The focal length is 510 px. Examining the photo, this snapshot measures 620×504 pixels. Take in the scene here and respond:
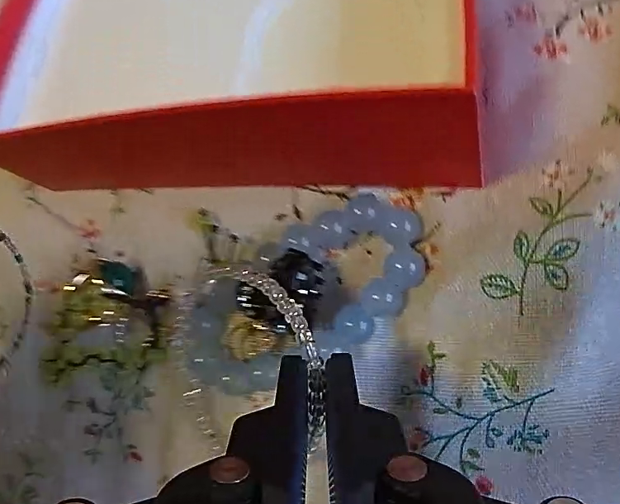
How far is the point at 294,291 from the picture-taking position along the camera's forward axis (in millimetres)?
150

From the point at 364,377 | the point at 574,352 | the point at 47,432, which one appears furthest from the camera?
the point at 47,432

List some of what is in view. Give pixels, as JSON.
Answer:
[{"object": "clear bead strand", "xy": [295, 311]}]

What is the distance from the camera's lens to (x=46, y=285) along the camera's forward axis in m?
0.193

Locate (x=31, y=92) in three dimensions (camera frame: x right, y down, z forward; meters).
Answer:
(-0.109, -0.061, 0.171)

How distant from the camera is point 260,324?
6.20 inches

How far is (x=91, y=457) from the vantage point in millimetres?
167

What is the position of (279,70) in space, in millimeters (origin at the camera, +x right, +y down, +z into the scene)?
(-9, -50, 135)

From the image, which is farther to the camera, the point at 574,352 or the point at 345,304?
the point at 345,304

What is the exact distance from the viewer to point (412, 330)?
0.142 m

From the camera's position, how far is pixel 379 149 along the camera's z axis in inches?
4.92

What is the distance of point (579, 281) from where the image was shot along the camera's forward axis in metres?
0.124

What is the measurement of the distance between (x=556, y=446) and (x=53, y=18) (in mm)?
234

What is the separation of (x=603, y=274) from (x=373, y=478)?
3.41 inches

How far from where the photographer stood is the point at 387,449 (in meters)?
0.088

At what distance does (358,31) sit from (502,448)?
0.391 ft

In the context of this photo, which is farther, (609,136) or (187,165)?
(187,165)

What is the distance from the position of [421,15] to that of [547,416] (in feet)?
0.370
